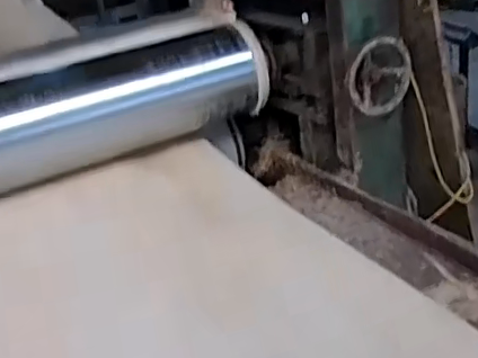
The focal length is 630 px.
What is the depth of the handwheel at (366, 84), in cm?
132.2
